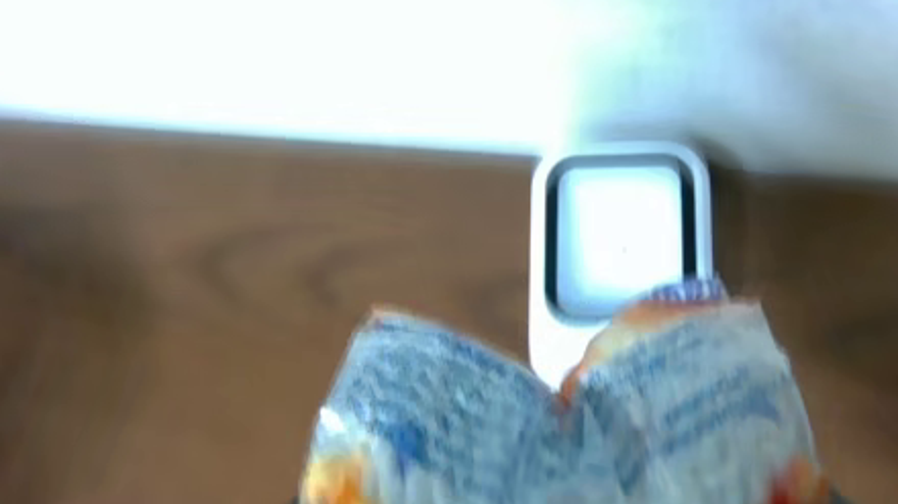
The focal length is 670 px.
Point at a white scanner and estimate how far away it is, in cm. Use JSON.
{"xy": [619, 241], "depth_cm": 31.7}
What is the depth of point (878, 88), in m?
0.322
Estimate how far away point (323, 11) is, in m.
0.374
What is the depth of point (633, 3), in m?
0.313
